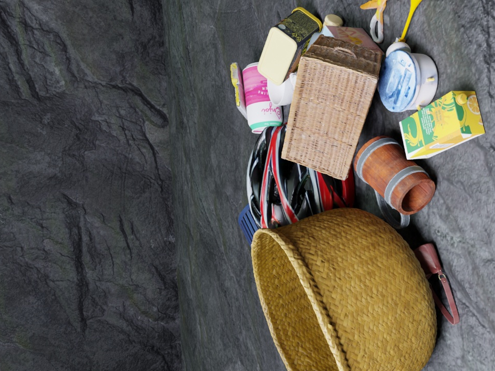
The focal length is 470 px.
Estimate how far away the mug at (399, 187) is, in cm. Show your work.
Opposite edges: (360, 147), (420, 210)
Actual size ~ 13.4 cm
Size in pixels = sqrt((420 - 360)**2 + (210 - 147)**2) = 87 px
Distance = focal length * actual size / size in pixels = 470 * 13.4 / 87 = 72.4 cm
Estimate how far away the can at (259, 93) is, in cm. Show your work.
Opposite edges: (250, 63), (274, 126)
Actual size ~ 16.9 cm
Size in pixels = sqrt((274 - 250)**2 + (126 - 63)**2) = 67 px
Distance = focal length * actual size / size in pixels = 470 * 16.9 / 67 = 118.6 cm
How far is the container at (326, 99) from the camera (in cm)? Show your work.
Opposite edges: (345, 41), (315, 171)
Actual size ~ 21.2 cm
Size in pixels = sqrt((345 - 315)**2 + (171 - 41)**2) = 133 px
Distance = focal length * actual size / size in pixels = 470 * 21.2 / 133 = 74.9 cm
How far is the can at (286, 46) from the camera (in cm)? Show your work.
Opposite edges: (307, 10), (266, 78)
Actual size ~ 16.7 cm
Size in pixels = sqrt((307 - 266)**2 + (78 - 10)**2) = 79 px
Distance = focal length * actual size / size in pixels = 470 * 16.7 / 79 = 99.4 cm
